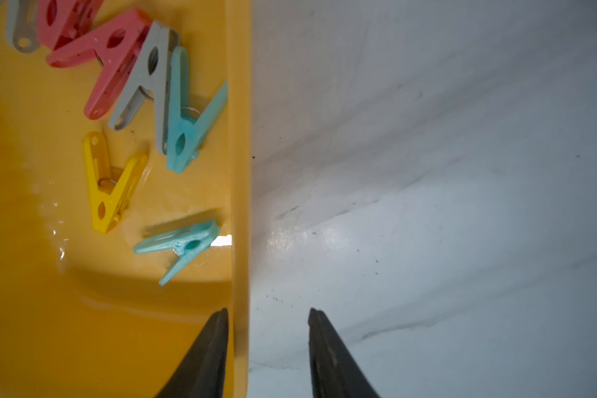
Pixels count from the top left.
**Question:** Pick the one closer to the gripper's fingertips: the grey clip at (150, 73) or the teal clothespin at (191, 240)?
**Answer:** teal clothespin

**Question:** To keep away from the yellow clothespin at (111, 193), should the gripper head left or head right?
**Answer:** right

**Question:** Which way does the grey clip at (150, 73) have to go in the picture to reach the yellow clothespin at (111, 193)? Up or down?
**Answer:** down

